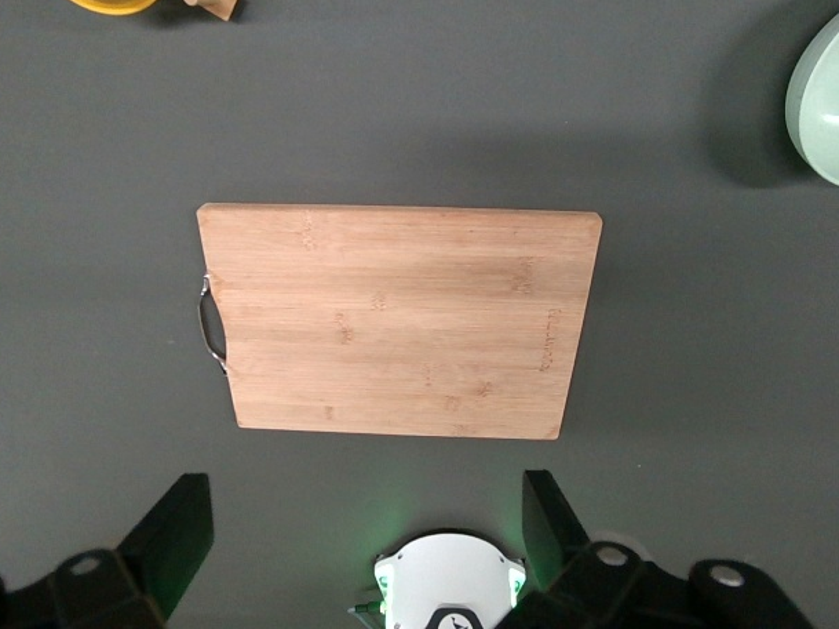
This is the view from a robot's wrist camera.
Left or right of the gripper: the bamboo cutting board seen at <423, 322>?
Right, that's it.
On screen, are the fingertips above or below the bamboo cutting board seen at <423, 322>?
The fingertips appear below the bamboo cutting board seen at <423, 322> in the picture.
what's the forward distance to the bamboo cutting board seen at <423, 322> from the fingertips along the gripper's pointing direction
That'd be 318 millimeters.
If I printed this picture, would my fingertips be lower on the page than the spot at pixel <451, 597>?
No.
